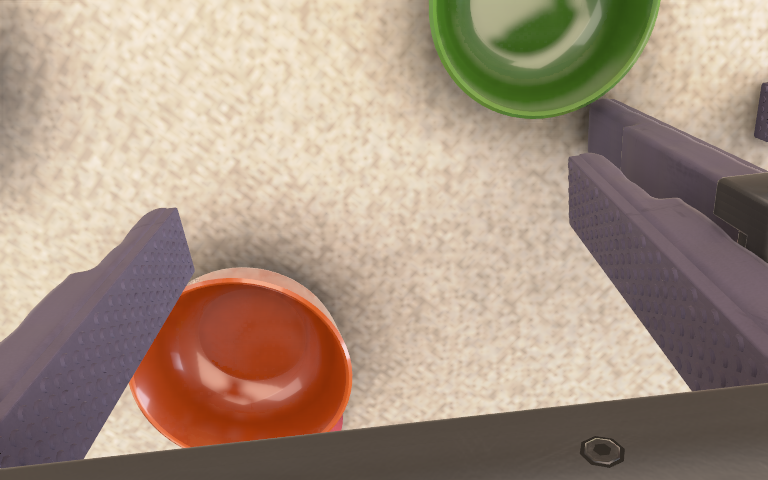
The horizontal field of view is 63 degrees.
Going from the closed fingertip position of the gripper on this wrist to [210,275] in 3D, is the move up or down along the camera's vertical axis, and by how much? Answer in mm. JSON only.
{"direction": "down", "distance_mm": 23}

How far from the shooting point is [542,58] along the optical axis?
25.3 centimetres

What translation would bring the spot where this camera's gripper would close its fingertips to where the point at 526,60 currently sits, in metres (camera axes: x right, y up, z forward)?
(0.061, 0.064, 0.046)

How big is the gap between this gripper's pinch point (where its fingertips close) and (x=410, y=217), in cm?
8.1

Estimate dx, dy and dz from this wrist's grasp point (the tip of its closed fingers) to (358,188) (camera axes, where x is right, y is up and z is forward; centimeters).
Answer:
(-0.8, 1.5, 7.3)

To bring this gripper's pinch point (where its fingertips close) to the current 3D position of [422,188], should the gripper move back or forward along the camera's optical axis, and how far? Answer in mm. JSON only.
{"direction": "forward", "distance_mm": 74}

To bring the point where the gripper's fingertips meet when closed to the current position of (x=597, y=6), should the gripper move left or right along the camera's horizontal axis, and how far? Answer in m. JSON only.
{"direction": "right", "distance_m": 0.086}

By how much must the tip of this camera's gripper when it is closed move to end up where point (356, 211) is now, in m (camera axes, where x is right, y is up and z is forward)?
(-0.009, 0.005, 0.077)

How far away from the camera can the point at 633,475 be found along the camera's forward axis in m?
0.066

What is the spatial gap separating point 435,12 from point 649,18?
77mm

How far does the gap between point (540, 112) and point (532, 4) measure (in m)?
0.046

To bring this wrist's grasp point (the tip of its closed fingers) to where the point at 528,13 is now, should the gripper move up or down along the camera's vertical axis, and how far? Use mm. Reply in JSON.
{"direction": "up", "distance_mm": 81}

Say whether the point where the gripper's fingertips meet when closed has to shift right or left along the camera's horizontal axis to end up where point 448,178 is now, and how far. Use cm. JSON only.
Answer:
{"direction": "right", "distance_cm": 3.2}

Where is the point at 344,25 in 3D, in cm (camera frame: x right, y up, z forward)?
(-1.6, 8.6, 25.3)

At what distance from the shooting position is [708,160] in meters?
0.182

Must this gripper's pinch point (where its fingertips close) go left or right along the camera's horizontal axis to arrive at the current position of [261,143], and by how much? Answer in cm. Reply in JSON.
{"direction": "left", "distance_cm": 5.0}

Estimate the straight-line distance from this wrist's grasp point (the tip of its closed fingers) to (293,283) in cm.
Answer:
7.7

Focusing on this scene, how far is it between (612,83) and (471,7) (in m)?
0.062

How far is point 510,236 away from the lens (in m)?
0.293

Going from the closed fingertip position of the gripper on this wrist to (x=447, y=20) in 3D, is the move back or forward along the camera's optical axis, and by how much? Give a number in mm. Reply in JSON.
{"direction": "forward", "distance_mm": 31}
